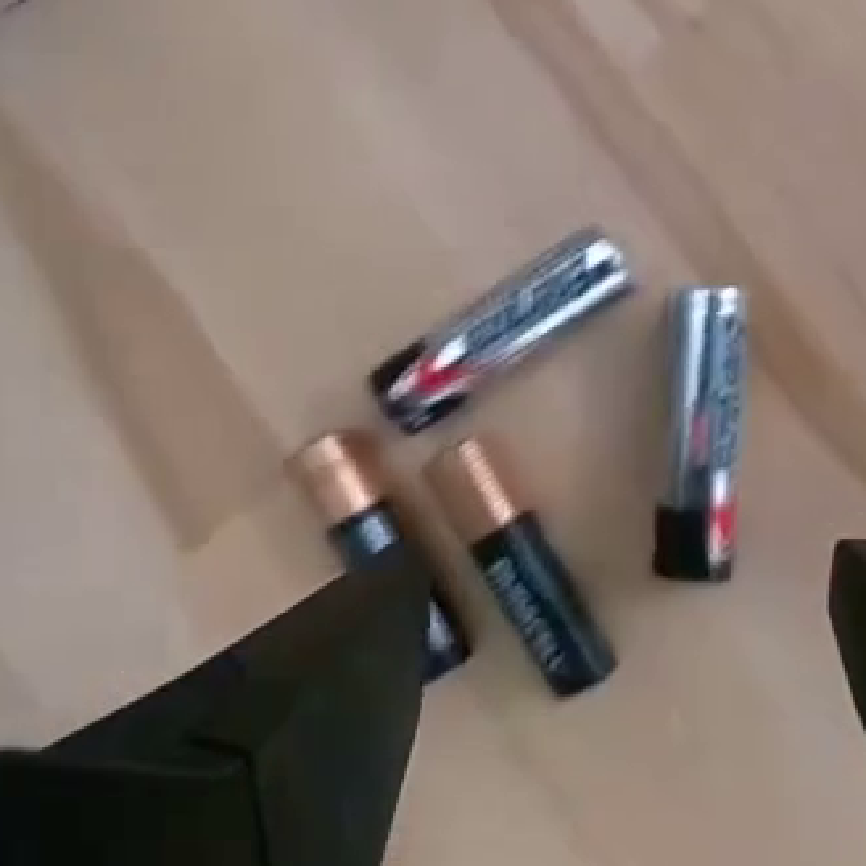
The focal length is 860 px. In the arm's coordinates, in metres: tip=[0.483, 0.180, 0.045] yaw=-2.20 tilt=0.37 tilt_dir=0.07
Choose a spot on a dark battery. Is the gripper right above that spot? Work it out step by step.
Dark battery: pixel (521, 563)
Going straight down, the gripper lands at: (680, 518)
Gap right in the image: about -0.028 m
Gap up in the image: about -0.009 m
Image right, in the arm's axes = (cos(yaw), sin(yaw)) = (cos(-2.20), sin(-2.20)) = (-0.589, -0.808)
Image up, in the arm's axes = (-sin(yaw), cos(yaw)) = (0.808, -0.589)
Move = gap right * image right + gap up * image up = -0.028 * (-0.589, -0.808) + (-0.009) * (0.808, -0.589) = (0.009, 0.028) m
Target = tip + move = (0.483, 0.180) + (0.009, 0.028) = (0.492, 0.208) m
Length of the move = sqrt(0.009^2 + 0.028^2) = 0.029 m
Lined up (within 0.02 m)? 0.029 >= 0.02, so no
